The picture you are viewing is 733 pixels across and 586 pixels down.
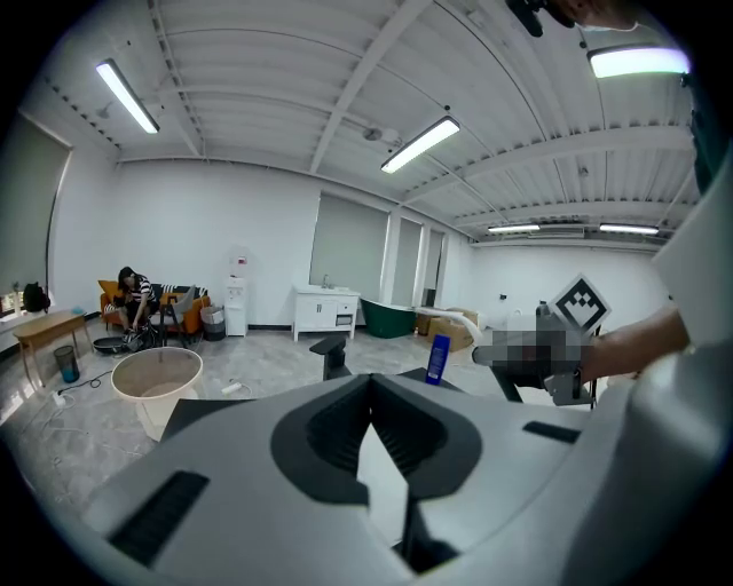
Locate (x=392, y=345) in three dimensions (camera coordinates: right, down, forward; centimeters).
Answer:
(39.8, 87.2, 277.9)

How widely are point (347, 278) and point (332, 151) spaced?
2.153 m

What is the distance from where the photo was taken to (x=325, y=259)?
9.838 ft

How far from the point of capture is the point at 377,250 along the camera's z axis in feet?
11.525

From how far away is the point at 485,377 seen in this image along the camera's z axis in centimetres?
189.8

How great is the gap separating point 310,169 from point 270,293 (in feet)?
6.807

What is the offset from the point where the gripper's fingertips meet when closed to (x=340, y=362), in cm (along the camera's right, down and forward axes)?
(-7.1, 10.6, 26.7)

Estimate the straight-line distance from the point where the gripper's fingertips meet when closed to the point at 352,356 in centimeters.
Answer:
226.1

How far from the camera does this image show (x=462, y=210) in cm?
346.0

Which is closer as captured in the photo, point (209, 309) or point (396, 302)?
point (209, 309)

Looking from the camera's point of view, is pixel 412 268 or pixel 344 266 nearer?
pixel 344 266

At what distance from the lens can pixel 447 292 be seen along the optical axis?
458.5cm

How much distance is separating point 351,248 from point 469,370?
110.84 inches

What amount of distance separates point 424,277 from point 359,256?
5.801 ft

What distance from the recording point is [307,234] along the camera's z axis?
8.965 ft

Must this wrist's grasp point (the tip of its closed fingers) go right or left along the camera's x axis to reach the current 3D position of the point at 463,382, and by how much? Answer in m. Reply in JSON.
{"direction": "right", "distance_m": 1.125}

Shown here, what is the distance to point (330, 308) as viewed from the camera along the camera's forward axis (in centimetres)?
257.1

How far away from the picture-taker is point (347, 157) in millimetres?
2224

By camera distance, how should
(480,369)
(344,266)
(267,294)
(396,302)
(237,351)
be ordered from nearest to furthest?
(237,351), (480,369), (267,294), (344,266), (396,302)

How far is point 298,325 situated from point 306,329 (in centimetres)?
13.2

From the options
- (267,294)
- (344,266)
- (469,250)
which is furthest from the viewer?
(469,250)

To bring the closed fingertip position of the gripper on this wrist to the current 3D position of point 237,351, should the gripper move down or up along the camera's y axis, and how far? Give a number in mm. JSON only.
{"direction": "down", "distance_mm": 667}

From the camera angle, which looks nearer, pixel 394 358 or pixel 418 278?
pixel 394 358

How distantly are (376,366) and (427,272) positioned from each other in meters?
3.045

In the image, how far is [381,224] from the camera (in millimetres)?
3490

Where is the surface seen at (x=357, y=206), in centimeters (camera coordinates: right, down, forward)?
(-20.2, -168.6, 316.9)

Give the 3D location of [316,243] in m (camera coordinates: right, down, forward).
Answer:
(-0.896, -0.862, 2.876)
